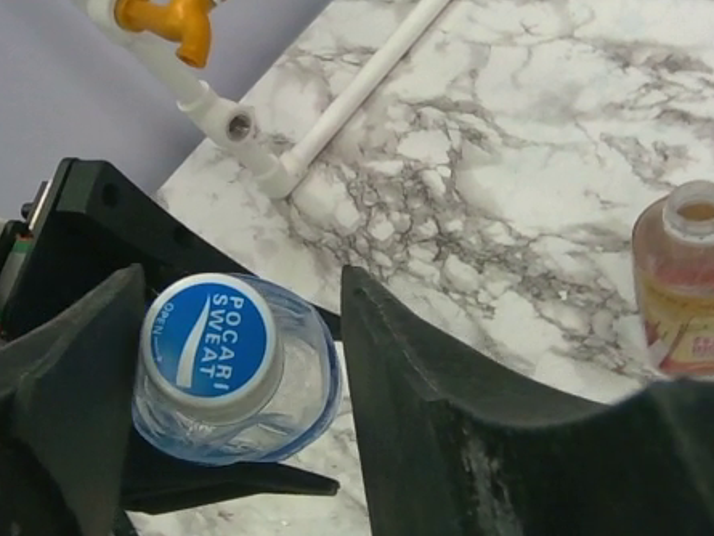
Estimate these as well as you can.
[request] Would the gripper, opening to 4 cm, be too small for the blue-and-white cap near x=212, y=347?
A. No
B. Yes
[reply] A. No
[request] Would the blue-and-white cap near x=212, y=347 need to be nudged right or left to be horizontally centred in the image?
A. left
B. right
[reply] B. right
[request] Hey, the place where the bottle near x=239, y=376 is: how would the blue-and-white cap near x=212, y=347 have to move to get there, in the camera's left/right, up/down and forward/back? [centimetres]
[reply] Right by 0.6 cm / down by 0.6 cm / back by 0.1 cm
